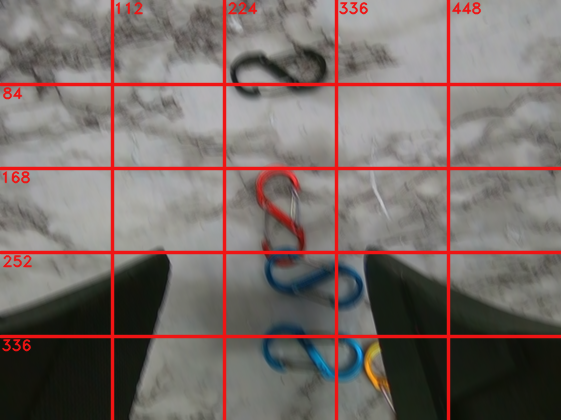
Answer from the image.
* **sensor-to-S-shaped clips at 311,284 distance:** 7 inches
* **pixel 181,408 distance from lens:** 7 inches
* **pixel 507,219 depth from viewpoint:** 7 inches
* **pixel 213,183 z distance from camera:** 7 inches
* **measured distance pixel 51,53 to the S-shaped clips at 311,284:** 7 inches
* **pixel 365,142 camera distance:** 7 inches
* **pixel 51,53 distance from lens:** 7 inches
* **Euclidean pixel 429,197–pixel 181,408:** 7 inches
